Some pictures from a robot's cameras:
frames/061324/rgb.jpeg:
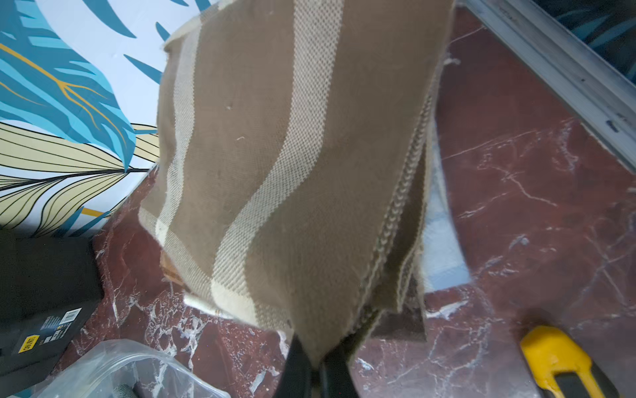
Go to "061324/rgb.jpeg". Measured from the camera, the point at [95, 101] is 30 cm away.
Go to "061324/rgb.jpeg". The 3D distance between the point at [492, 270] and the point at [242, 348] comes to 27 cm.
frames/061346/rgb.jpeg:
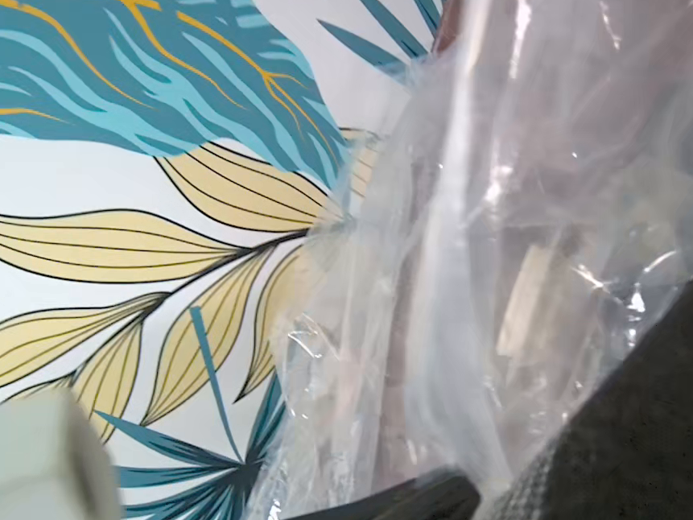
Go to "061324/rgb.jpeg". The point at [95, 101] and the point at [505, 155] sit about 47 cm from each other.
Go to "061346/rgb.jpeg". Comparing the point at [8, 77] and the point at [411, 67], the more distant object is the point at [411, 67].
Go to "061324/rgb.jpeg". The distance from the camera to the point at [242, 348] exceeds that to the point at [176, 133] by 6 cm.
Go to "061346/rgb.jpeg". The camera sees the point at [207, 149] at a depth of 57 cm.
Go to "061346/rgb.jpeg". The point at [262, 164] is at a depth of 59 cm.
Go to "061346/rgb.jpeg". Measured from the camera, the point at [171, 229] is 58 cm away.
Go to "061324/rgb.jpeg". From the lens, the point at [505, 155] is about 17 cm away.
